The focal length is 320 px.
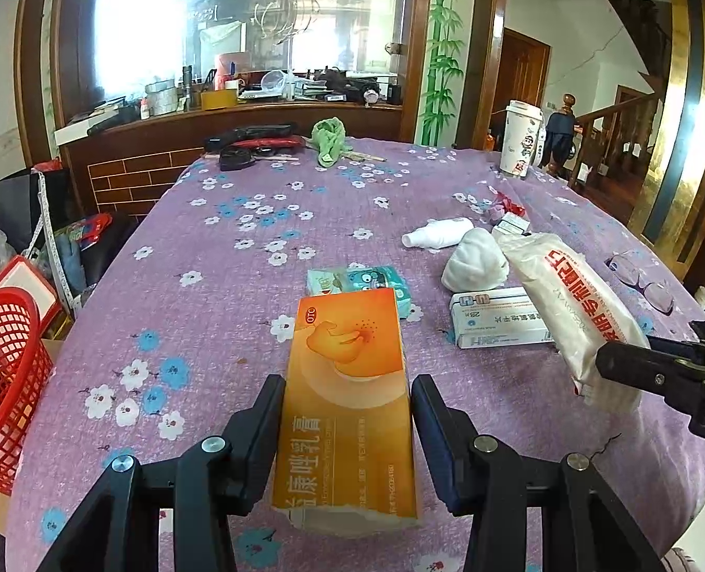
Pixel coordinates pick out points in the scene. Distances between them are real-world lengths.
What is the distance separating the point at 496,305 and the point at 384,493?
19.7 cm

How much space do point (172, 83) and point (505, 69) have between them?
483.0 centimetres

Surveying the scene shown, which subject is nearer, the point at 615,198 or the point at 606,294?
the point at 606,294

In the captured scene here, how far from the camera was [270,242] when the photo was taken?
0.34 m

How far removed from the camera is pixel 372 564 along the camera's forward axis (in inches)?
4.38

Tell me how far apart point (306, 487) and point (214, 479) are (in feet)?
0.11

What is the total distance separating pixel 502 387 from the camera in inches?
8.06

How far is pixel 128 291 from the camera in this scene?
250 mm

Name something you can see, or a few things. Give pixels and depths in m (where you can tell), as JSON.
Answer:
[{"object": "green cloth", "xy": [331, 138], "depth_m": 0.589}, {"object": "purple flowered tablecloth", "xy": [196, 276], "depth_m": 0.279}, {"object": "tissue pack", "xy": [368, 287]}, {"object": "orange medicine box", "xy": [347, 396], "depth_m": 0.111}]

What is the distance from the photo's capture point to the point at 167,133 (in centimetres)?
76.0

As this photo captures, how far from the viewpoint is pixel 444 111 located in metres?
0.99

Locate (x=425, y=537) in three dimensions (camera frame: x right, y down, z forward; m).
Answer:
(0.038, 0.128, 0.123)

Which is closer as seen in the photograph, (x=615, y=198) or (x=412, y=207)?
(x=412, y=207)

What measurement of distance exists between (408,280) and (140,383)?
0.799 feet

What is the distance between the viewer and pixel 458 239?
0.35m

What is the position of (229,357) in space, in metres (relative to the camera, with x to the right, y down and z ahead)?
(-0.087, 0.050, 0.210)

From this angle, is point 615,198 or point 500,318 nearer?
point 500,318

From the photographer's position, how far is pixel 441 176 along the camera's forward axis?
580 millimetres
